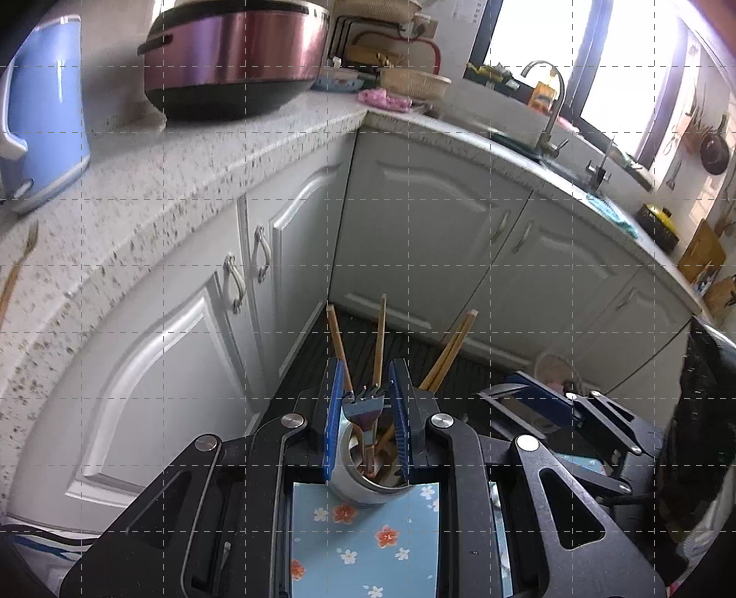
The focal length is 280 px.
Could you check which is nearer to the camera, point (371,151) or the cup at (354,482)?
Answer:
The cup at (354,482).
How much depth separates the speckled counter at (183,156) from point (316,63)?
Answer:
10 cm.
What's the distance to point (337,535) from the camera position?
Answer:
25 cm.
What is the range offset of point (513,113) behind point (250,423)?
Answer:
20 cm.
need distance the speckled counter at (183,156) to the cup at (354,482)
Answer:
38 cm.
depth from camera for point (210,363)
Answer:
37 cm.
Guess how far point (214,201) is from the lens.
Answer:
23 cm.
